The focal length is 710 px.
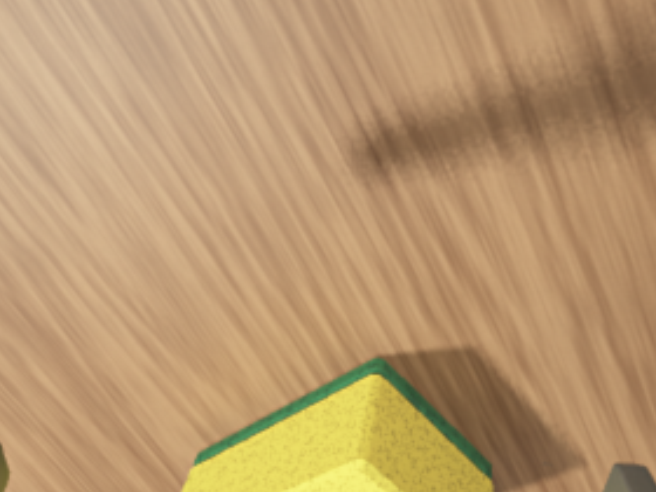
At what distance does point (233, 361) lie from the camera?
0.217 metres

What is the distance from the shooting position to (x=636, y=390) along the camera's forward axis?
19.5cm

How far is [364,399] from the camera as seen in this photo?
0.629ft

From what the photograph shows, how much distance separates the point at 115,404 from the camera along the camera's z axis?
9.39 inches

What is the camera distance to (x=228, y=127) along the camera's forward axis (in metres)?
0.173

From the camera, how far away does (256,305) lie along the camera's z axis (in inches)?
7.98

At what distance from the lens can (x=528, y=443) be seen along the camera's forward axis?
8.42 inches
